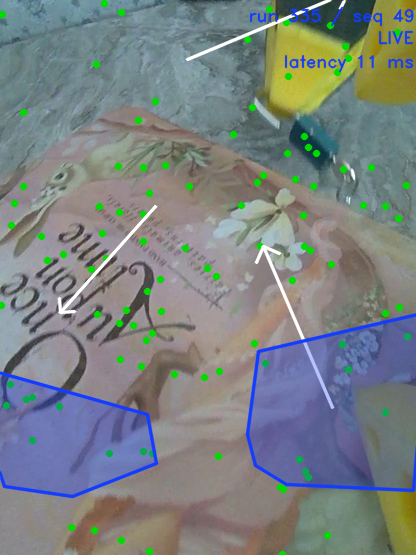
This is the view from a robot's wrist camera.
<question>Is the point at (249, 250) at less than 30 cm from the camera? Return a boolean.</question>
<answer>True</answer>
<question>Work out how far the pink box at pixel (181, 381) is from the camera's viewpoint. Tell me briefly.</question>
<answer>The depth is 11.8 cm.</answer>
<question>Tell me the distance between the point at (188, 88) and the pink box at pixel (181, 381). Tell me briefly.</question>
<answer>About 34.5 cm apart.</answer>
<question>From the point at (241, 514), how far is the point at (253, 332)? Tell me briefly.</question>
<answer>Estimated: 4.6 cm.</answer>
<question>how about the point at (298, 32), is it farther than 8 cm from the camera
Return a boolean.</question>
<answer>True</answer>
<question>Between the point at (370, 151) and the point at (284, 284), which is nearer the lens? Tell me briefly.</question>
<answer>The point at (284, 284) sits closer.</answer>
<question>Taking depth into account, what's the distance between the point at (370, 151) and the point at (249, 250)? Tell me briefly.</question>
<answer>I get 19.0 cm.</answer>
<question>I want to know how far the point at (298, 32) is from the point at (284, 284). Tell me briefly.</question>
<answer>approx 12.3 cm</answer>
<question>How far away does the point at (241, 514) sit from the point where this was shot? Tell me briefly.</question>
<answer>Estimated at 9.5 cm.</answer>
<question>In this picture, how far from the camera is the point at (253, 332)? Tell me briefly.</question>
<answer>Roughly 12.2 cm.</answer>
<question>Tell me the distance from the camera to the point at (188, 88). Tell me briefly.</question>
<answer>The point at (188, 88) sits about 39.0 cm away.</answer>
